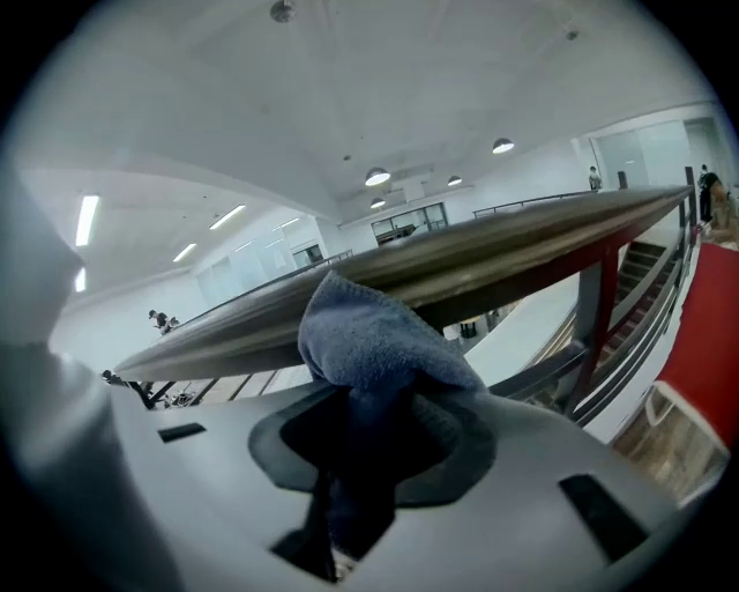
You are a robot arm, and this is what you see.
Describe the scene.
A fisheye view shows a gripper holding a cloth against a long handrail in a bright, white-walled indoor space. Ceiling lamps hang overhead, stairs are visible beyond the railing, and a few people are in the background.
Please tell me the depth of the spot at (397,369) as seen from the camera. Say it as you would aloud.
nine centimetres
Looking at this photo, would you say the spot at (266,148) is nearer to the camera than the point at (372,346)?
no
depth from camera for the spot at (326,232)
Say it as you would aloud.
five hundred thirty-one centimetres
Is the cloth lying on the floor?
No, it's against the handrail.
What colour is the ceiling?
The ceiling is white.
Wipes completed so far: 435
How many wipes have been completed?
435 wipes have been completed so far.
